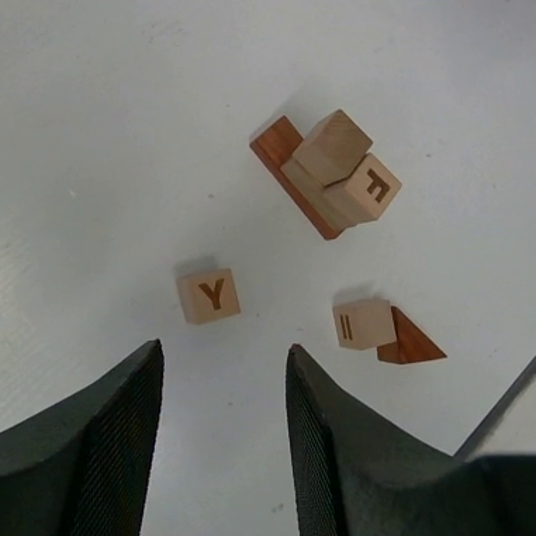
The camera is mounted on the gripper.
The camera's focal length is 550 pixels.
1. Give the depth of the reddish-brown bar at <284, 173> relative to the camera. Answer in centimeters. Round it. Just the number.
38
2. Give the depth of the lettered tan cube at <367, 189> relative to the camera. Answer in centimeters. Round it. Just the number.
33
3. Give the depth of the marked tan cube at <363, 324> relative to the camera. Answer in centimeters. Round it. Just the number.
38
4. Give the depth of the plain tan cube at <334, 145> relative to the camera. Answer in centimeters. Round it. Just the number.
32
5. Give the depth of the reddish-brown wedge at <410, 342> relative to the camera. Answer in centimeters. Round it. Just the number.
39
6. Does the plain tan cube at <334, 145> measure less than 7.2 cm from side to side?
Yes.
7. Taking depth into account, what's the distance between the reddish-brown wedge at <410, 342> and the marked tan cube at <363, 324>? Answer in centimeters. Round it. Just the number.
4
